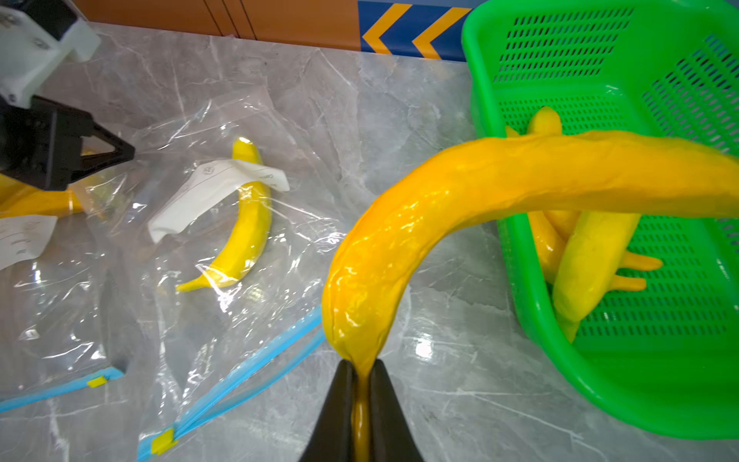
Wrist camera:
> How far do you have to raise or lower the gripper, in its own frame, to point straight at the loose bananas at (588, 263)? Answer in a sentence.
You'd move 2.7 cm down.
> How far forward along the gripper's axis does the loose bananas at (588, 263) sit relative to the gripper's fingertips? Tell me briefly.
Roughly 10.7 cm.
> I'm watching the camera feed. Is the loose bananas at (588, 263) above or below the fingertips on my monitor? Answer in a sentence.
In the image, the loose bananas at (588, 263) is above the fingertips.
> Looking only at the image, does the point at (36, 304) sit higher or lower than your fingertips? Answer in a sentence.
The point at (36, 304) is higher in the image.
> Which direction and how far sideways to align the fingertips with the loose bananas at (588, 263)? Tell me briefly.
Something like 17.5 cm right.
